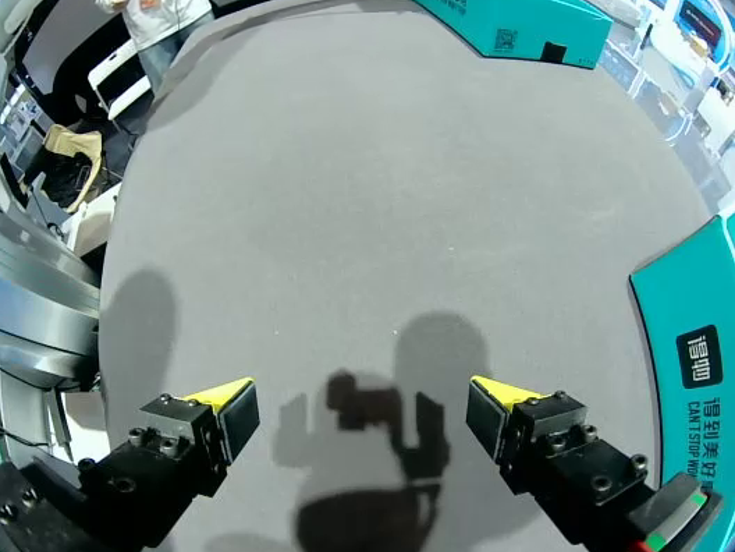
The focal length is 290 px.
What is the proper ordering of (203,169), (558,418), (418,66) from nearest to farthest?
1. (558,418)
2. (203,169)
3. (418,66)

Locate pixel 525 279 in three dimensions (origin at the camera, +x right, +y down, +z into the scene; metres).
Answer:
(0.141, 0.003, 0.237)

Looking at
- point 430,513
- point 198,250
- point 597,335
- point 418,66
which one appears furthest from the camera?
point 418,66

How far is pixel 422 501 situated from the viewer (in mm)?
180

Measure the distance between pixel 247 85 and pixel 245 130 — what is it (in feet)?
0.416

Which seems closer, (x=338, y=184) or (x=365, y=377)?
(x=365, y=377)

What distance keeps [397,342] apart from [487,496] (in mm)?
157

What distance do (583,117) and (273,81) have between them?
480 mm

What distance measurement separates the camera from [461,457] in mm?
191

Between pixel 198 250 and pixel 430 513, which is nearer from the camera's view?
pixel 430 513

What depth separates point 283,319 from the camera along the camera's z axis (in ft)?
0.791

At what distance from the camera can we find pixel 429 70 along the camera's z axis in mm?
351

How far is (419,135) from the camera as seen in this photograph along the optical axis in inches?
11.86

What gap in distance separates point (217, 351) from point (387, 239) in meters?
0.184

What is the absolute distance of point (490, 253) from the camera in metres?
0.247

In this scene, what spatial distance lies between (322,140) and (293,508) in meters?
0.369

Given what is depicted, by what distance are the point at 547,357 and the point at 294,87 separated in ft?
1.488

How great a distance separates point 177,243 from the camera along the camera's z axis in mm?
278

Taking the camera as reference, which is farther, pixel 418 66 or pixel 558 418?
pixel 418 66

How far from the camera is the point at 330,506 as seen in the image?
183 mm

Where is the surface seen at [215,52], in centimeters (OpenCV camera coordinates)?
(-34.1, -50.6, 45.6)

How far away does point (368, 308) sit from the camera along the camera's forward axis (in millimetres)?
239

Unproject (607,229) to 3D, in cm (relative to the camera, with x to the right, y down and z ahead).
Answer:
(26.8, -5.2, 24.6)
